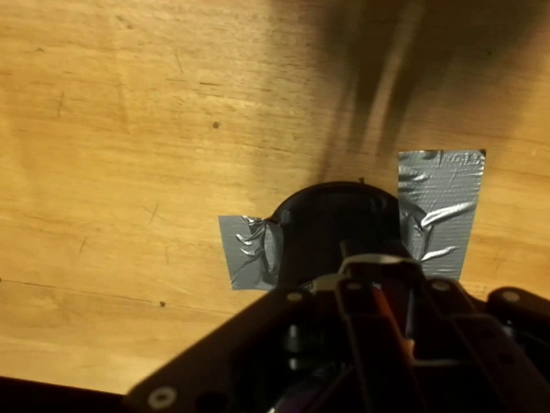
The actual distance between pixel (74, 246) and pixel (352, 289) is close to 25.5cm.
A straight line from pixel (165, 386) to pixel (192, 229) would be 20.8cm long.
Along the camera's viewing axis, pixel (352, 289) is 12.4cm out.
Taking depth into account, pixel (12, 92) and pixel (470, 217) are 28.0cm apart.
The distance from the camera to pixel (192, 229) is 29.1cm.
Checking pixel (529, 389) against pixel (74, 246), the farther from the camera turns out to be pixel (74, 246).
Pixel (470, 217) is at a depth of 25.6cm.
